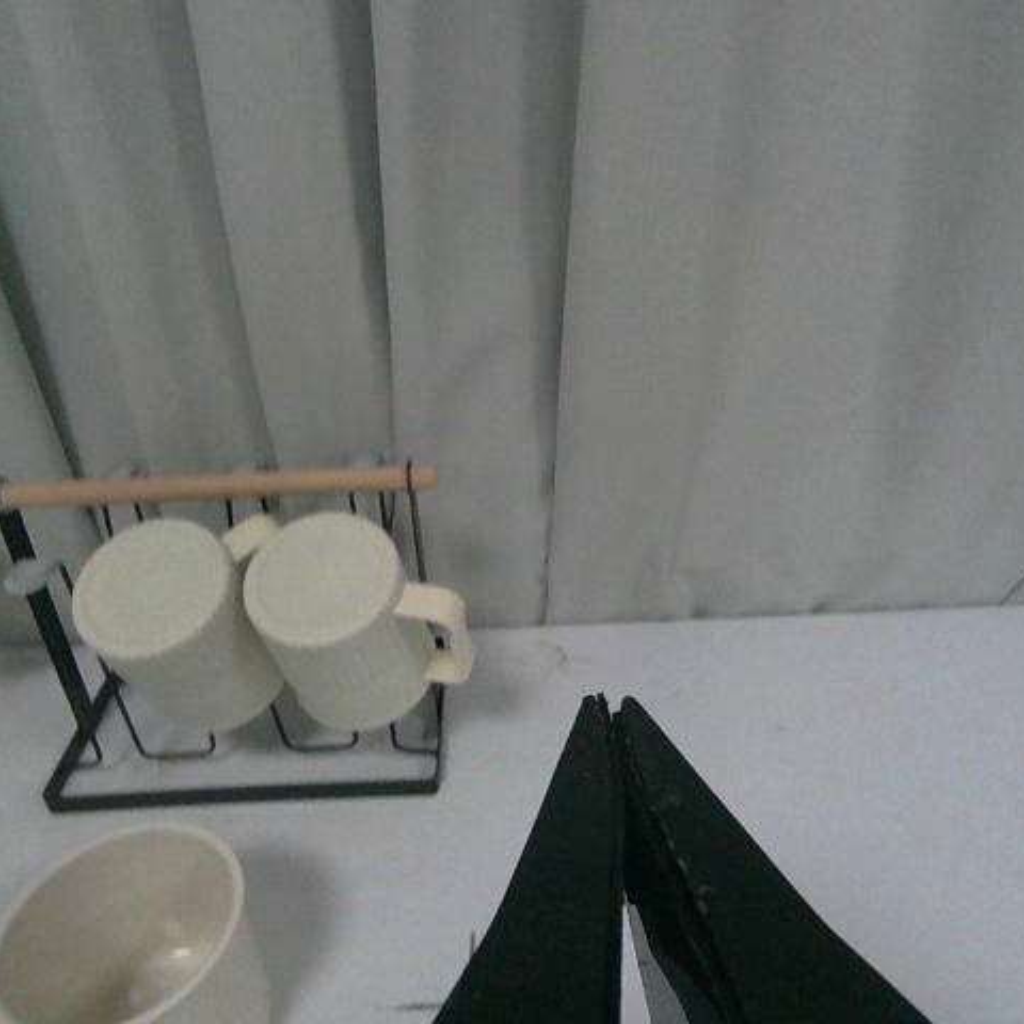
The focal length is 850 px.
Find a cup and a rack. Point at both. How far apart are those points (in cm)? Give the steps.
Cup: pixel (133, 933), depth ~ 38.5 cm
Rack: pixel (129, 758), depth ~ 50.6 cm
Gap in the image plane ~ 7.2 cm
Depth gap = 50.6 - 38.5 = 12.1 cm
Total distance = sqrt(gap in the image plane**2 + depth gap**2) = sqrt(7.2**2 + 12.1**2) = 14.1 cm
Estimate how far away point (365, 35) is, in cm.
38.6
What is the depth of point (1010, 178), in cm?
42.5
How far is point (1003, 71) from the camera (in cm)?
39.9
